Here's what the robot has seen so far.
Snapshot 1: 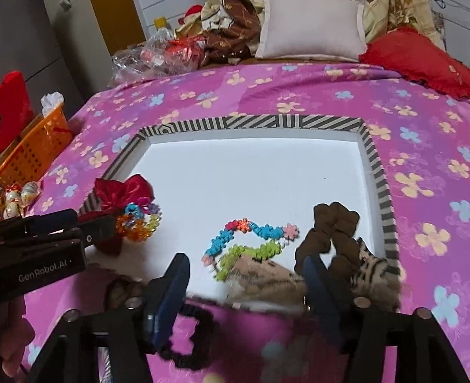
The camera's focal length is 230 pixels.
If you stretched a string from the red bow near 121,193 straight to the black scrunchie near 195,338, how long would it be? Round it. 20 centimetres
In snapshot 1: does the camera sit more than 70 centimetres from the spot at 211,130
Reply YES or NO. NO
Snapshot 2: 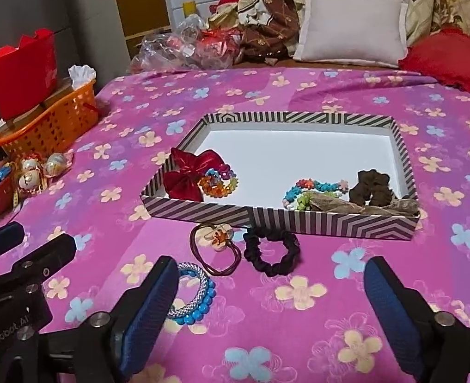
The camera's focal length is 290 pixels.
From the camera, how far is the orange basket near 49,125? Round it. 57 centimetres
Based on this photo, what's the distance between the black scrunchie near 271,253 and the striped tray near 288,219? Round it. 4 centimetres
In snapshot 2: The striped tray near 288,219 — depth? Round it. 29 centimetres
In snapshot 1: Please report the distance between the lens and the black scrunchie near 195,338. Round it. 13 centimetres
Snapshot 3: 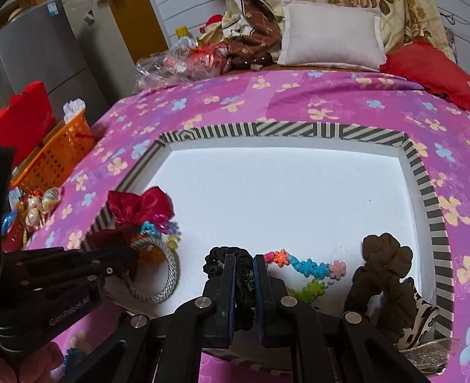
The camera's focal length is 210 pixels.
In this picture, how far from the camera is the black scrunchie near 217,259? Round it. 15 centimetres
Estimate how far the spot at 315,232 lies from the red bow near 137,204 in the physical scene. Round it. 19 centimetres
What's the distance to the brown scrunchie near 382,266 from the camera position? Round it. 11 centimetres
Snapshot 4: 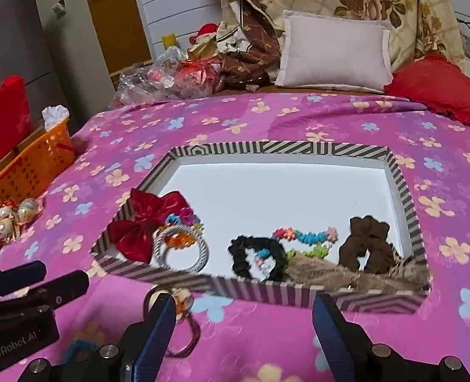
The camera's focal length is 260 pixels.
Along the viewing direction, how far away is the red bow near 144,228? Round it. 29 centimetres
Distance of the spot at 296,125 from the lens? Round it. 48 centimetres
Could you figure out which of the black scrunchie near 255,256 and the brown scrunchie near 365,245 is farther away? the black scrunchie
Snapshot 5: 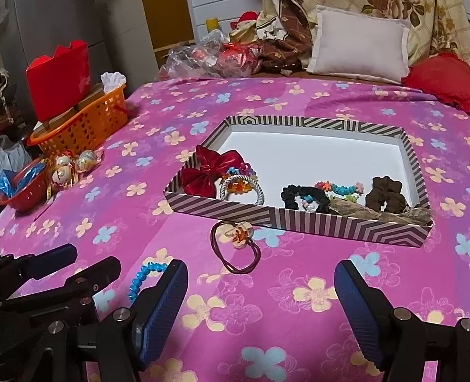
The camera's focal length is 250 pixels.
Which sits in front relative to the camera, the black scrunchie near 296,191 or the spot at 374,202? the spot at 374,202
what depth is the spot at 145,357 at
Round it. 6 centimetres
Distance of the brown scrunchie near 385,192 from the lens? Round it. 27 centimetres
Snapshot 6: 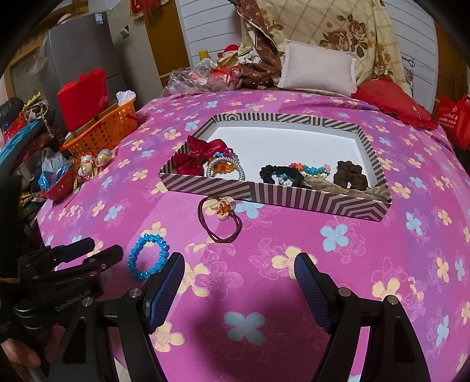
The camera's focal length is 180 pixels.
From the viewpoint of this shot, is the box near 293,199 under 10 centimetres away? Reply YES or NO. NO
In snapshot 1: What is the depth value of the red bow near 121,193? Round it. 26 centimetres
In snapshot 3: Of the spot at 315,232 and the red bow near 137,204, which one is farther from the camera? the red bow near 137,204
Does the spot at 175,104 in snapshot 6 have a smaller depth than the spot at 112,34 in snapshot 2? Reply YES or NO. YES
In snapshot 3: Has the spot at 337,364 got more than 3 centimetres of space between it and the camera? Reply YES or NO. YES
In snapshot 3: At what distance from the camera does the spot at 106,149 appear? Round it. 45 centimetres
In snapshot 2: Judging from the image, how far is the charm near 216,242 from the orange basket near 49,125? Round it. 54 centimetres
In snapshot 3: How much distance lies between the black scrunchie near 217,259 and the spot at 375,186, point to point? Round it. 17 centimetres
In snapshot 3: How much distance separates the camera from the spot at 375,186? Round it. 17 centimetres
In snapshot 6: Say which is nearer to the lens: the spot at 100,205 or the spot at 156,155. the spot at 100,205
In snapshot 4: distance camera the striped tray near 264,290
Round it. 19 centimetres
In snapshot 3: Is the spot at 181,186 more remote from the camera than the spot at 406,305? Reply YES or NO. YES
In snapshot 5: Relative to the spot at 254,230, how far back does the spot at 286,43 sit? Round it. 57 centimetres
